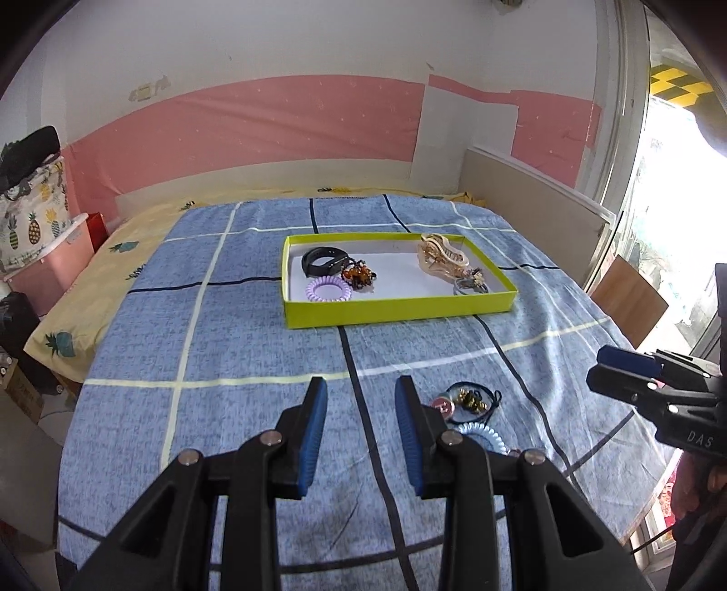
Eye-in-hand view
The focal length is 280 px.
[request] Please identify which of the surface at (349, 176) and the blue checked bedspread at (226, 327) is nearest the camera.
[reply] The blue checked bedspread at (226, 327).
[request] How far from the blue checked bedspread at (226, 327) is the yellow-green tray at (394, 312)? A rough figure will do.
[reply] 175 millimeters.
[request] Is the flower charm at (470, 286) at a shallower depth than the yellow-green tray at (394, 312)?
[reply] No.
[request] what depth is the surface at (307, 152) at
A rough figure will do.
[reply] 1229 millimeters.
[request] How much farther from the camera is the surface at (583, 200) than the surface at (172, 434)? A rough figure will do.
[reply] 508 millimeters.
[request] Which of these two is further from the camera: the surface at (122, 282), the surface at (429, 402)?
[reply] The surface at (122, 282).
